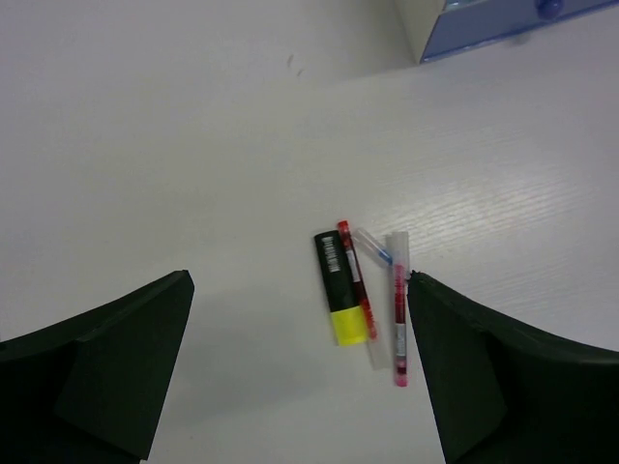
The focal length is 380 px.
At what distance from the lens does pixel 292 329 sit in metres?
0.358

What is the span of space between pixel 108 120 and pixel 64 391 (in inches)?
15.04

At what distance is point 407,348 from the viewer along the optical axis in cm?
35.0

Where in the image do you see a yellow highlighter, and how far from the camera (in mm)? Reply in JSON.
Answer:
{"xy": [338, 286], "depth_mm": 347}

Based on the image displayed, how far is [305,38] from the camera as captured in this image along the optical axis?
38.4 centimetres

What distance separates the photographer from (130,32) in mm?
397

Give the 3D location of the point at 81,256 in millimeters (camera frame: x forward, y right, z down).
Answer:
(376, -232, 24)

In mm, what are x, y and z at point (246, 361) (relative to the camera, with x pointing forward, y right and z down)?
(358, -63, 122)

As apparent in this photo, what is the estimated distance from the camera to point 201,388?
14.08 inches

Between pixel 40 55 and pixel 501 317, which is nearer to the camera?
pixel 501 317

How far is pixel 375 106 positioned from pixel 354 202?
0.321ft

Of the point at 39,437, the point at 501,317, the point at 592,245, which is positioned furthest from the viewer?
the point at 592,245

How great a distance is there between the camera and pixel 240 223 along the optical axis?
0.370m

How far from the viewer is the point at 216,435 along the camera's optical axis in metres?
0.353

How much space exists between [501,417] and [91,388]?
8.8cm

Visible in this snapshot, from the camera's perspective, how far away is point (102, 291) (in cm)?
37.2

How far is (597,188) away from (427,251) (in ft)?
0.559

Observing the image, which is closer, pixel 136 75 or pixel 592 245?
pixel 592 245

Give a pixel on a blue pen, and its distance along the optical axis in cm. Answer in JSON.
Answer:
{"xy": [369, 246], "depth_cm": 36.0}
